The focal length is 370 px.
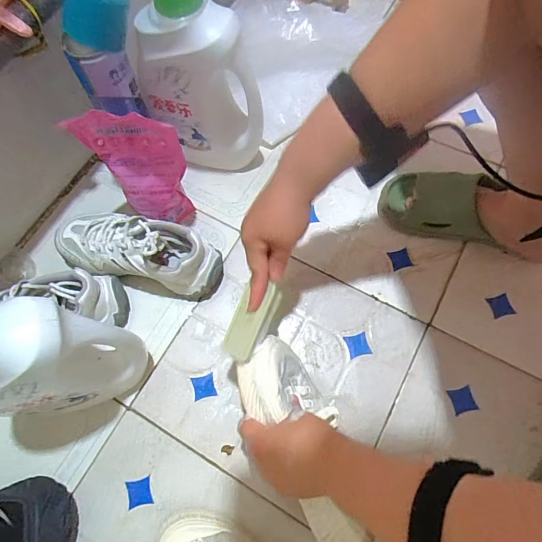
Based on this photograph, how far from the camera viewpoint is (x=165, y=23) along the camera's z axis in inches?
16.10

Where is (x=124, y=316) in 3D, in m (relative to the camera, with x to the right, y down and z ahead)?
(-0.208, 0.065, 0.509)

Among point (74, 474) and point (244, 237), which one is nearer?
point (244, 237)

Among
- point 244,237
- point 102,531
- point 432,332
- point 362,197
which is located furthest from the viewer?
point 362,197

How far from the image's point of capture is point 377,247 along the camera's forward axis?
57.3 centimetres

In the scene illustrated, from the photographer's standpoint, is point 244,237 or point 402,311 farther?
point 402,311

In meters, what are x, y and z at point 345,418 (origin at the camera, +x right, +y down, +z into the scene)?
(0.095, 0.190, 0.480)

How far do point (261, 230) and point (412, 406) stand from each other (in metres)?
0.313

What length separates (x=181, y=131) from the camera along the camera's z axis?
0.553 meters

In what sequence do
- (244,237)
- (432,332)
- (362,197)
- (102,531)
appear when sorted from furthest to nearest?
1. (362,197)
2. (432,332)
3. (102,531)
4. (244,237)

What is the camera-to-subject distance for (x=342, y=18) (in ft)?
2.357

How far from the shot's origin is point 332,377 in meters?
0.496

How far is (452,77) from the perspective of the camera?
0.939 ft

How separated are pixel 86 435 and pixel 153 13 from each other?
1.709 feet

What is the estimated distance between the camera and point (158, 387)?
49.0cm

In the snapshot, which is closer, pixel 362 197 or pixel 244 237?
pixel 244 237

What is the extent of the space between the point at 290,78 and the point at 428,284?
411 mm

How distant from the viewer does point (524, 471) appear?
17.90 inches

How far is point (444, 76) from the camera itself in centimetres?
28.5

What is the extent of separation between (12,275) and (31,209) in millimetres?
106

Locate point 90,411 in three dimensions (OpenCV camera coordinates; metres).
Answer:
(-0.240, 0.187, 0.472)

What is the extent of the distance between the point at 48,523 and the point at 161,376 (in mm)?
198

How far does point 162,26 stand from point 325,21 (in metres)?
0.428
